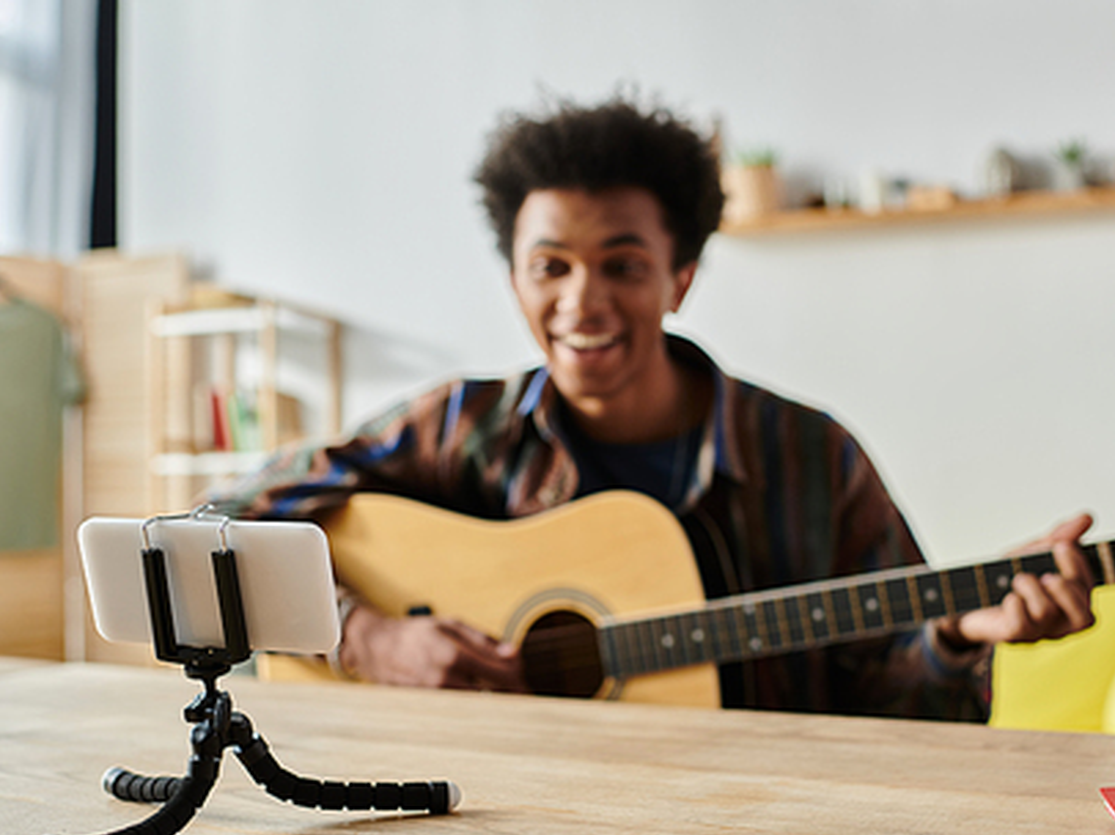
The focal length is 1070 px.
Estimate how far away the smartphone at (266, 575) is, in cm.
54.1
